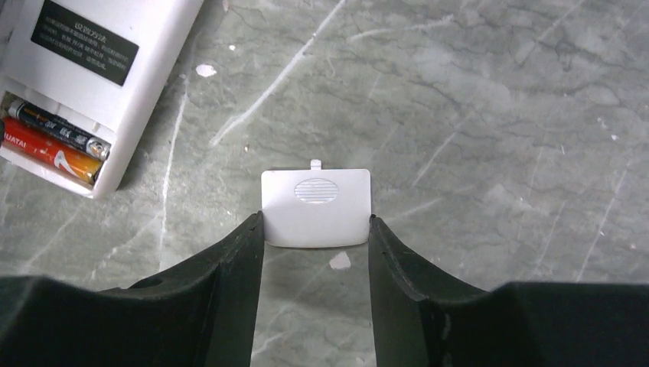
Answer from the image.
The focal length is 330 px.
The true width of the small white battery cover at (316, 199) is 0.049 metres.
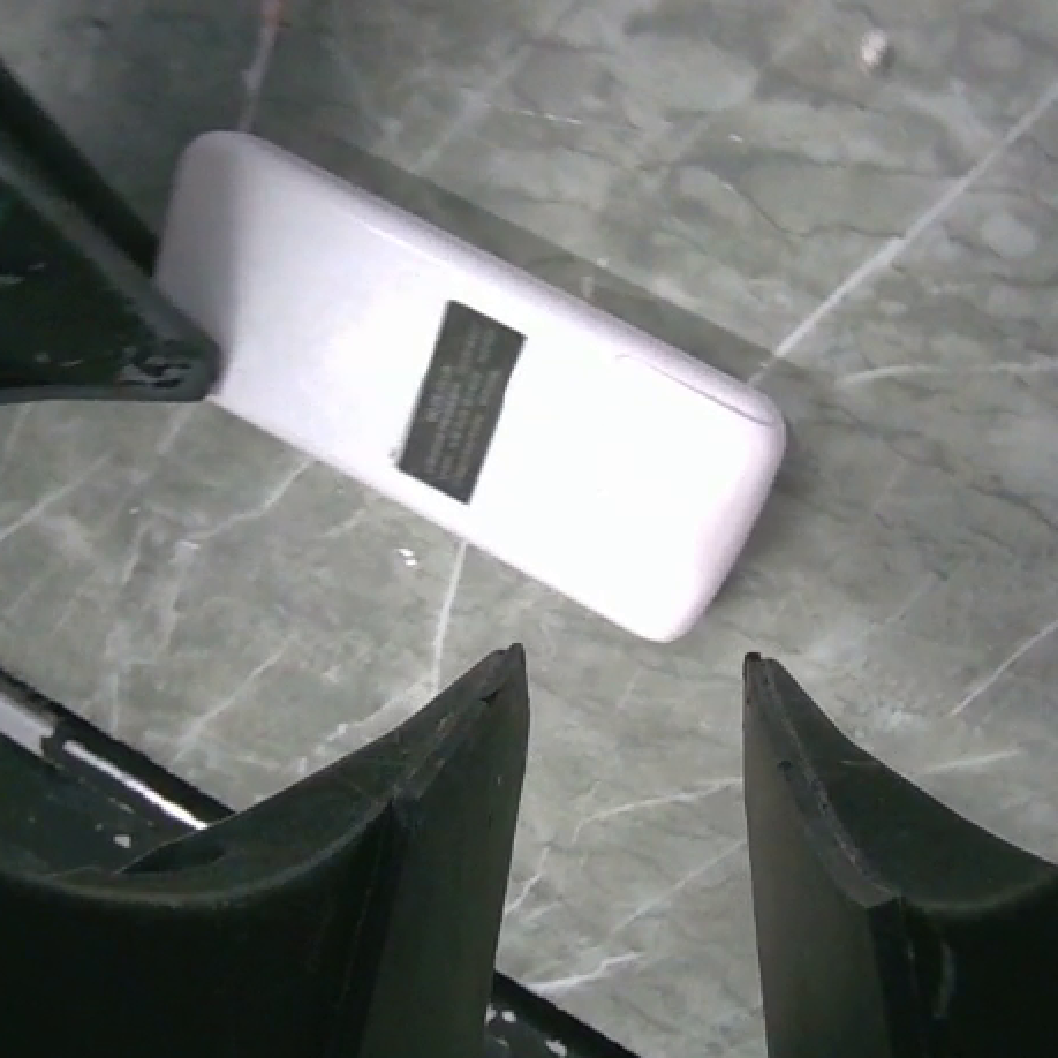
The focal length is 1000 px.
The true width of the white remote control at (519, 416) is 0.053 metres.
